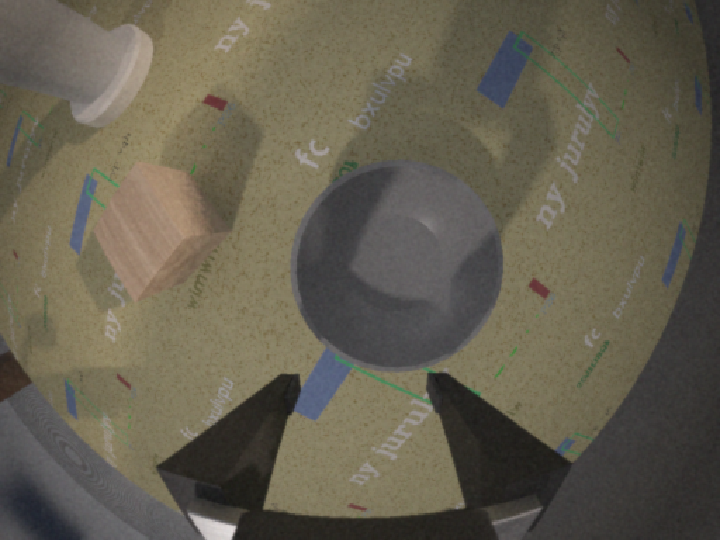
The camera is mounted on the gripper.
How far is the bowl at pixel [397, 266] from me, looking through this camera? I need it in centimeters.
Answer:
About 16 cm.
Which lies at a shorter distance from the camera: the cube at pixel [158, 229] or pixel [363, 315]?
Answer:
The cube at pixel [158, 229].
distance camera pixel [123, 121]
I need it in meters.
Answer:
About 0.14 m.
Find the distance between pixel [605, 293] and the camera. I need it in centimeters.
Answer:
About 16 cm.
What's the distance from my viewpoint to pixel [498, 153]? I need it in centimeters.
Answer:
About 15 cm.
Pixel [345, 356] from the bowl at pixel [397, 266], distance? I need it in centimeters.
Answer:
About 6 cm.
